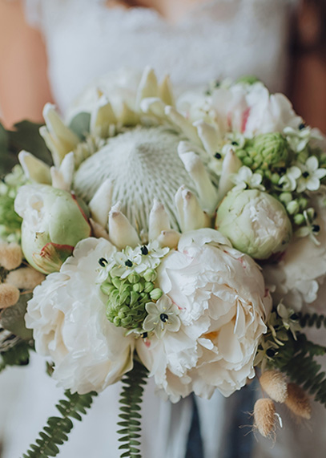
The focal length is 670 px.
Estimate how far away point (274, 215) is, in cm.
52.2
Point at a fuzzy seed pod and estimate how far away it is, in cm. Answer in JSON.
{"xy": [264, 416], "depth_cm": 48.1}
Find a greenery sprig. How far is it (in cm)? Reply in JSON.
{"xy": [131, 411], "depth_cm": 53.1}
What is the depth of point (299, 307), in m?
0.543
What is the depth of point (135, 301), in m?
0.481
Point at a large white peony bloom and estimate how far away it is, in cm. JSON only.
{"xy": [207, 318], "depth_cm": 48.3}
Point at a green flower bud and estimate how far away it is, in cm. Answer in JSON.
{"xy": [50, 225], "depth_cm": 50.5}
